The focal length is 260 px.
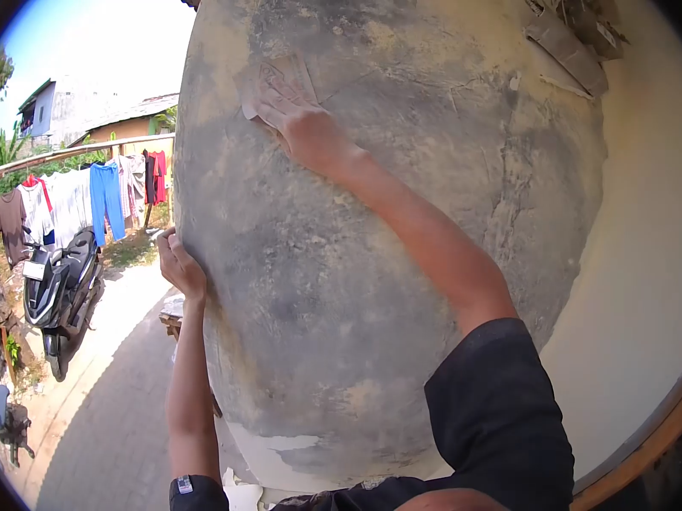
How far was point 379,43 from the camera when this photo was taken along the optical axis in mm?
263

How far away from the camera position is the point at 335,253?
39.0cm

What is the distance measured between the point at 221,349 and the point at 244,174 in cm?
35.2

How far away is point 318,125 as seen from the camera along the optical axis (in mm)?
274

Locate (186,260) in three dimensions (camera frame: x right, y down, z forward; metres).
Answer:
(-0.233, 0.007, 0.346)

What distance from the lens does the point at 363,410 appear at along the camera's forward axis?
0.561 metres

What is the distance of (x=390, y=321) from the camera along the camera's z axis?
43.7cm

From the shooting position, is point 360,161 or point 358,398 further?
point 358,398

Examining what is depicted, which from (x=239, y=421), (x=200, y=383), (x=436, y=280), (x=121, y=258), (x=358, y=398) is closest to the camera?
(x=436, y=280)

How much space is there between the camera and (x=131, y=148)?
2.137 m

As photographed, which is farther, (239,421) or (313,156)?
(239,421)

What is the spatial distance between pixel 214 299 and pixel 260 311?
8.8cm

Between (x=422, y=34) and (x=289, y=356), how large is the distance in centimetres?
59.1

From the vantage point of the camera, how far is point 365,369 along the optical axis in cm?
49.8

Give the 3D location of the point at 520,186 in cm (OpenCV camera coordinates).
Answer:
(29.5, -11.5, 34.6)

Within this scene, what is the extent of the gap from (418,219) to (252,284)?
11.02 inches

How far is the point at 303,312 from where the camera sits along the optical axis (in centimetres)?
43.0

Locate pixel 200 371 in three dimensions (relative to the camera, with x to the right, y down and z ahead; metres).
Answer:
(-0.207, 0.170, 0.317)

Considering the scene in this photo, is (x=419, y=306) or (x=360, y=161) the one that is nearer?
(x=360, y=161)

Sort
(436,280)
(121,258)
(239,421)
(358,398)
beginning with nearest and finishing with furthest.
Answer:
(436,280)
(358,398)
(239,421)
(121,258)

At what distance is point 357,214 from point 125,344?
2471 mm

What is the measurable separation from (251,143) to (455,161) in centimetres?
28.8

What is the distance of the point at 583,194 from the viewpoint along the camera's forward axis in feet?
1.126
